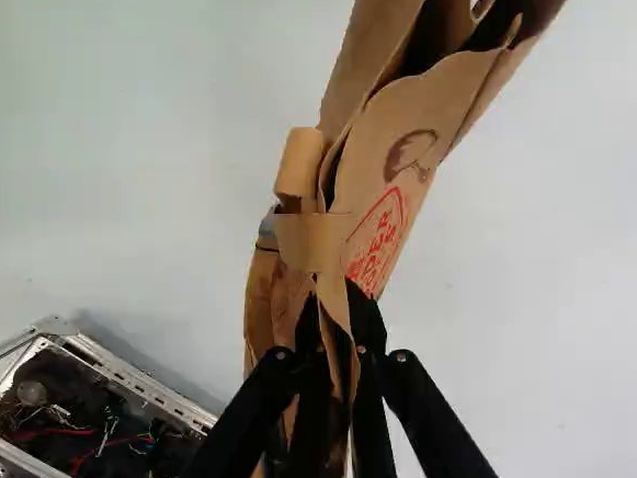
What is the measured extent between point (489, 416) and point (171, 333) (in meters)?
1.00

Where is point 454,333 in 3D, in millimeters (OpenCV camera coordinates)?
(409, 286, 747)

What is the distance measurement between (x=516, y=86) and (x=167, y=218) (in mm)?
967

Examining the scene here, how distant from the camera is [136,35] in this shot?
0.59 m

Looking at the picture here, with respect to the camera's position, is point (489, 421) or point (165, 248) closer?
point (165, 248)

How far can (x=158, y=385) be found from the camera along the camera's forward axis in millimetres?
618

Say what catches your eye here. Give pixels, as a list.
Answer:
- bag (391, 151)

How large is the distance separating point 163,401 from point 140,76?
718 millimetres

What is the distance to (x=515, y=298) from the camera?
2.487 feet

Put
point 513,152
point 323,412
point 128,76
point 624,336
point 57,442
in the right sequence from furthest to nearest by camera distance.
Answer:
point 624,336 → point 513,152 → point 128,76 → point 57,442 → point 323,412

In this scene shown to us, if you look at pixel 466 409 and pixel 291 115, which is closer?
pixel 291 115

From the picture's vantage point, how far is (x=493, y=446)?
814 mm

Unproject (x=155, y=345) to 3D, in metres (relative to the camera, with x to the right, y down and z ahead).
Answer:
(-0.394, 0.260, 0.658)

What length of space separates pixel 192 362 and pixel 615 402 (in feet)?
4.97

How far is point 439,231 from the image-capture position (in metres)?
0.71

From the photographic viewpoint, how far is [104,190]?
0.61 metres

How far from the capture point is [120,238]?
62.6 centimetres

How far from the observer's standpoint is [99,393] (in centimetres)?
56.4
